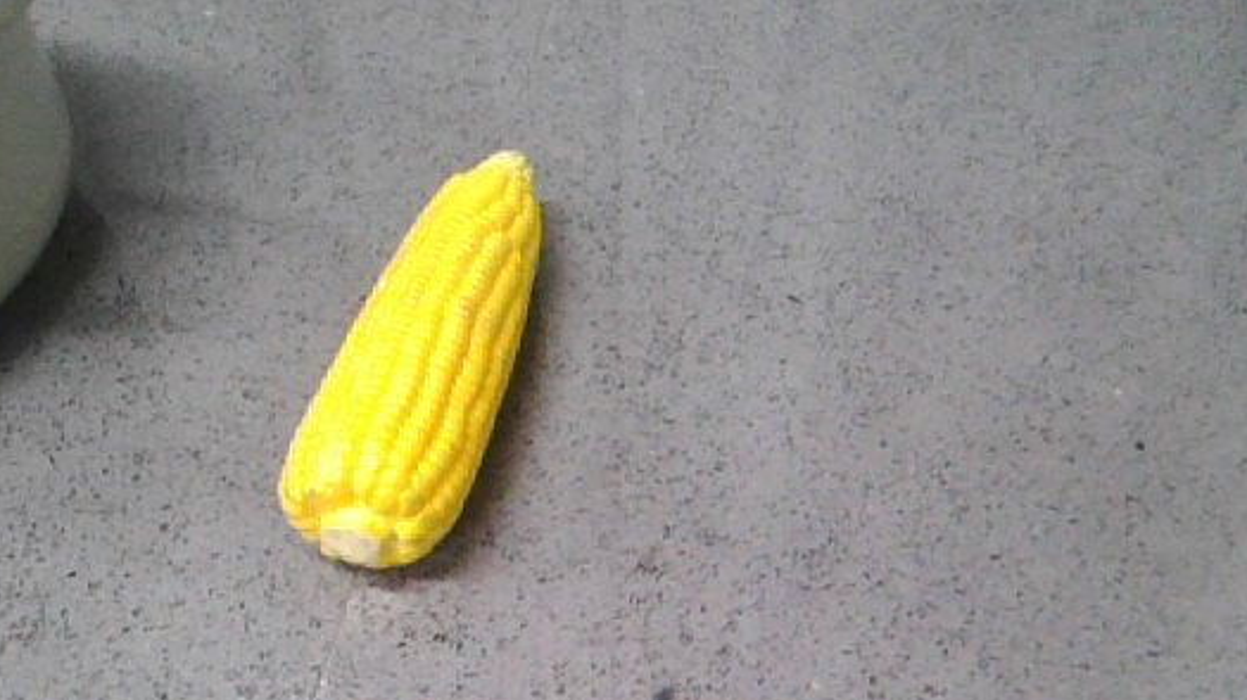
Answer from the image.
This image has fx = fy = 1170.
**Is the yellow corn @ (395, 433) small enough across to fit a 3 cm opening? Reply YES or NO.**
NO

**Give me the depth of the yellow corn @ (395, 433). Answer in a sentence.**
Seen from the camera, the yellow corn @ (395, 433) lies at a depth of 0.319 m.

